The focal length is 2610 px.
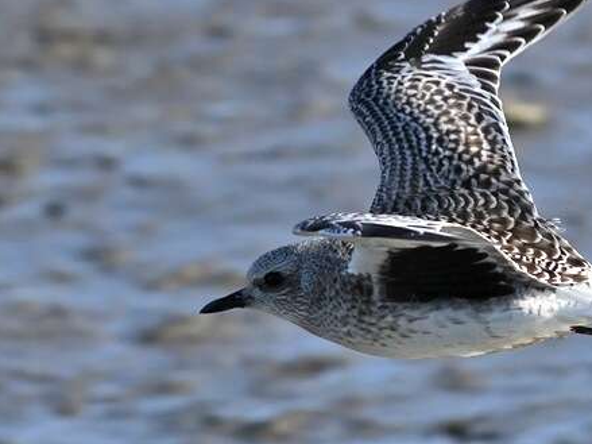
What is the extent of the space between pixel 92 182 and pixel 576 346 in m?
3.24

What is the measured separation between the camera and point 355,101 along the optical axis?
11.2 metres

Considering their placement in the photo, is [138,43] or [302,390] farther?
[138,43]

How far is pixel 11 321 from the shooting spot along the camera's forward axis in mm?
14356

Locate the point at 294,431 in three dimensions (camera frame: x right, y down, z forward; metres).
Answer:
(-0.01, 1.07, 13.40)

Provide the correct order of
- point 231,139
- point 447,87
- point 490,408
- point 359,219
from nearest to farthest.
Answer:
point 359,219, point 447,87, point 490,408, point 231,139

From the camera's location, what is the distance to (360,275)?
9.76 meters

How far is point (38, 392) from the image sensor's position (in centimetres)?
1388

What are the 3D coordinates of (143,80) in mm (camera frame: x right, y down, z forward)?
(-972, -903, 16650)

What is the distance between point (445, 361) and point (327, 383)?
0.67 meters

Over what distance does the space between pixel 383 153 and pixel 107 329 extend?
4.01m

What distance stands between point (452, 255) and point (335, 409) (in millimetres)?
4260

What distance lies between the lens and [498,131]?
35.6 ft

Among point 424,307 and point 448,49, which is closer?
point 424,307

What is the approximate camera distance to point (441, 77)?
11.3 meters

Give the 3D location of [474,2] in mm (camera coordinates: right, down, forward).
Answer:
(805, -994, 11806)

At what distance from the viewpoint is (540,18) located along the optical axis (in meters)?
11.5

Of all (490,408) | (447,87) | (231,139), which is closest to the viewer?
(447,87)

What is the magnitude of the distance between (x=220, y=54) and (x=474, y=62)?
549 centimetres

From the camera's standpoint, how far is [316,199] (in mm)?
15267

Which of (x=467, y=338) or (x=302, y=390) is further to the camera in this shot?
(x=302, y=390)

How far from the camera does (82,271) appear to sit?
48.6ft

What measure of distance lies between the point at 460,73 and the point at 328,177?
419 cm
